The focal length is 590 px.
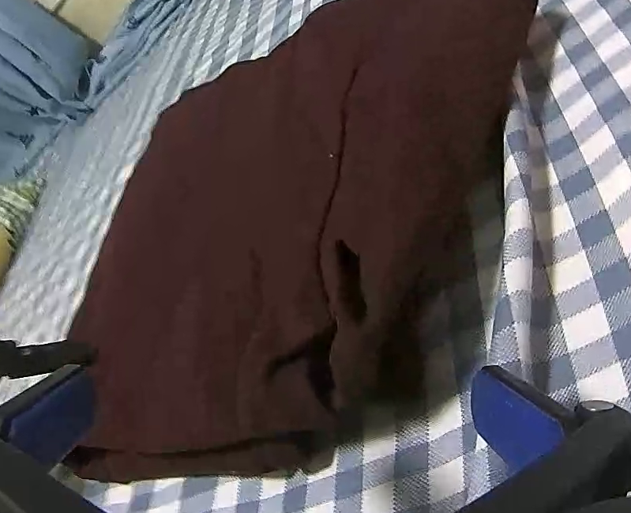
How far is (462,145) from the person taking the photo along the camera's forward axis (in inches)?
9.44

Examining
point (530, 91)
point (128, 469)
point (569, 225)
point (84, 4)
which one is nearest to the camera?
point (569, 225)

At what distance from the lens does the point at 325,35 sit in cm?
37.4

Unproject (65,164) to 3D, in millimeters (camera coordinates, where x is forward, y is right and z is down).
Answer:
(1173, -532, -193)

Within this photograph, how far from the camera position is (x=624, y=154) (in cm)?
21.2

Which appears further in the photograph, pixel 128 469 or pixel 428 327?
pixel 128 469

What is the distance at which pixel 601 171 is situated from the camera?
0.714 ft

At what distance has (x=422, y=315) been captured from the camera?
24.6cm

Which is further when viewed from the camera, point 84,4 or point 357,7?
point 84,4

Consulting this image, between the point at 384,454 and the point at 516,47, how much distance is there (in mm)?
189

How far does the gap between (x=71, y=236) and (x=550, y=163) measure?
0.71 m

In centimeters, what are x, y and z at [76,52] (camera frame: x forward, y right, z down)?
(133.9, -60.0, -51.2)

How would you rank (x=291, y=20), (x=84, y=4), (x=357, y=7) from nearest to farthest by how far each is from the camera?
(x=357, y=7) < (x=291, y=20) < (x=84, y=4)

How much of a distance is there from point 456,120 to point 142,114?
74.4 cm

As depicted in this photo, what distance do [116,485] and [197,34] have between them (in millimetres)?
792

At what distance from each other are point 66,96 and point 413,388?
4.471ft

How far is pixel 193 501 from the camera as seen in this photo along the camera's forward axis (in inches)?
11.18

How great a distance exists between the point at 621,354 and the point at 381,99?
161 millimetres

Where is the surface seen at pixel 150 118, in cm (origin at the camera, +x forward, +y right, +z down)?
(83.5, -24.4, -20.4)

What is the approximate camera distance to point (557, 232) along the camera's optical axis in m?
0.22

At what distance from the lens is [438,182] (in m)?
0.23

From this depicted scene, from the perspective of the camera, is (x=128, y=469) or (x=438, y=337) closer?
(x=438, y=337)

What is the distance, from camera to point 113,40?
1330 millimetres
